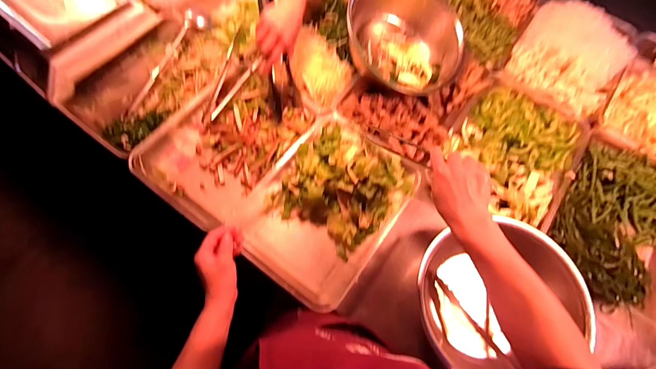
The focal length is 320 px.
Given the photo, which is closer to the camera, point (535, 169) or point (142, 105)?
point (535, 169)

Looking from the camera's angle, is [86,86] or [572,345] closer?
[572,345]

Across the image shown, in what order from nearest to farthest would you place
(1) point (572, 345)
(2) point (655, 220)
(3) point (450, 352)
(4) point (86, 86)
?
(1) point (572, 345) → (3) point (450, 352) → (2) point (655, 220) → (4) point (86, 86)

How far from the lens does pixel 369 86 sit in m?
0.725

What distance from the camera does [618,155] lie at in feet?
2.281

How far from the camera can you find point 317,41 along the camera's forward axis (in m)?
0.791

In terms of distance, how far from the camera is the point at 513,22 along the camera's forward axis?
0.829m

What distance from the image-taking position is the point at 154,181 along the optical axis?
2.217ft

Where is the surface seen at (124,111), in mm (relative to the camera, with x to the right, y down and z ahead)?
(-466, -167, 728)

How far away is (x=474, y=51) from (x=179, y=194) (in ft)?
2.542

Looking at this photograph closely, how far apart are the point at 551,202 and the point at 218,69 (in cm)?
78.2

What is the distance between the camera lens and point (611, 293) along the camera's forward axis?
574 millimetres

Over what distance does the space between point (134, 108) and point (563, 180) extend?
3.184ft

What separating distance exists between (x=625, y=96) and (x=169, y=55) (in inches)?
43.52

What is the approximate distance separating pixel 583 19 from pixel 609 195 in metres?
0.460

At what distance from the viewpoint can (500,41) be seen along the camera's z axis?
792 millimetres

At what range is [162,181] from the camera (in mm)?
684

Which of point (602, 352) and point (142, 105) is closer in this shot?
point (602, 352)

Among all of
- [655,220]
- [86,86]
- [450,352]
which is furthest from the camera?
[86,86]

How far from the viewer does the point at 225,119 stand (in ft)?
2.281

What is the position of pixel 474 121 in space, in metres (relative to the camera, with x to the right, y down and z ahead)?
(0.348, -0.150, 0.753)

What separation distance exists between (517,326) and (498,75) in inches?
23.77

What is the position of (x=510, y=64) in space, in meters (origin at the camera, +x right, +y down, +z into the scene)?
(0.455, -0.300, 0.793)
